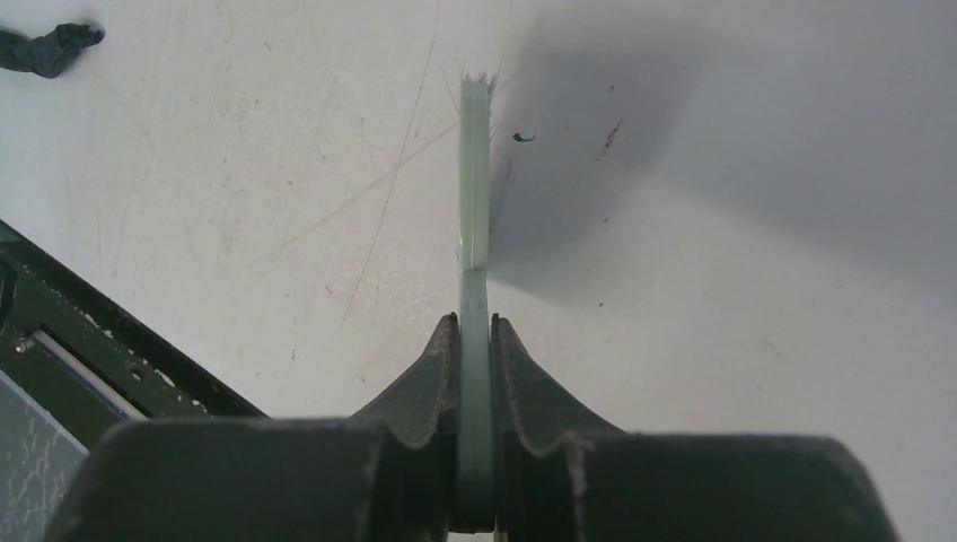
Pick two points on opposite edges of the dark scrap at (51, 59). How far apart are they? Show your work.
Real size ≈ 3.5 cm
Edges: (51, 32), (51, 78)
Size in pixels = 78 - 32 = 46 px
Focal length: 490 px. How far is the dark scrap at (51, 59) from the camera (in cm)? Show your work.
Depth = focal length × real size / size in pixels = 490 × 3.5 / 46 = 37.3 cm
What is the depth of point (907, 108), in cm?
20.0
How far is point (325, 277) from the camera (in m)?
0.32
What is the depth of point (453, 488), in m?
0.09
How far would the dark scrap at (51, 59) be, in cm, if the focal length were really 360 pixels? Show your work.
Depth = focal length × real size / size in pixels = 360 × 3.5 / 46 = 27.4 cm
